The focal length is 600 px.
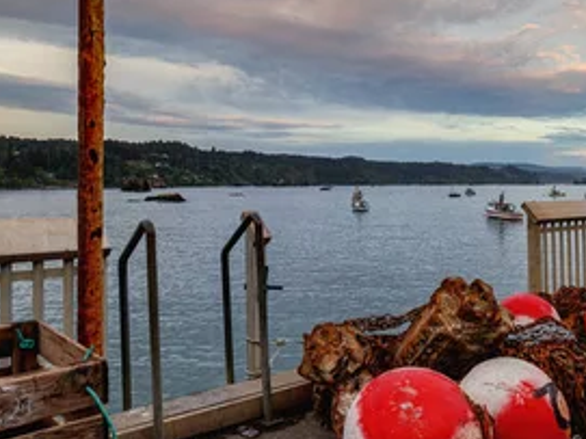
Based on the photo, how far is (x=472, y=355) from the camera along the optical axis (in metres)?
3.64

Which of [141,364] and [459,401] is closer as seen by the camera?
[459,401]

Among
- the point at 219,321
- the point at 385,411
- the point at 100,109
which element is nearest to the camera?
the point at 385,411

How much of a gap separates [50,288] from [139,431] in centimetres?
3110

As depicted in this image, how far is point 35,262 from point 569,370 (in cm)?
343

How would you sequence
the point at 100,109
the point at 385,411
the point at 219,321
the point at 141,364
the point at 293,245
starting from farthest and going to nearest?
the point at 293,245
the point at 219,321
the point at 141,364
the point at 100,109
the point at 385,411

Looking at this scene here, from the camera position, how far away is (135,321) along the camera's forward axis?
25.2 metres

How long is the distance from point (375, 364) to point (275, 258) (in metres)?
43.1

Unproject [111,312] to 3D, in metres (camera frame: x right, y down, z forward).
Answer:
(-7.29, 3.89, 27.06)

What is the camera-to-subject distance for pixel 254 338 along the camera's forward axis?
486cm

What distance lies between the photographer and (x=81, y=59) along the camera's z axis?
3.42 m

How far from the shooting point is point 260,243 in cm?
415

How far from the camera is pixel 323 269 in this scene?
130 ft

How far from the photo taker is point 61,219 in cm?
433

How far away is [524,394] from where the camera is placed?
3.01 m

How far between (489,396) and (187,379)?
1484cm

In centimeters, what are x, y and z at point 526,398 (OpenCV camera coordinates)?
(124, 95, 300)

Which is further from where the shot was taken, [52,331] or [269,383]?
[269,383]

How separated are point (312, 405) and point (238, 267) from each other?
4620cm

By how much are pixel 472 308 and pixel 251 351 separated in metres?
1.97

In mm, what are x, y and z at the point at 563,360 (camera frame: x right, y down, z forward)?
(1688, 886, 3491)

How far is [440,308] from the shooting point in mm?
3666

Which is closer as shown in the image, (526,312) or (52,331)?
(52,331)
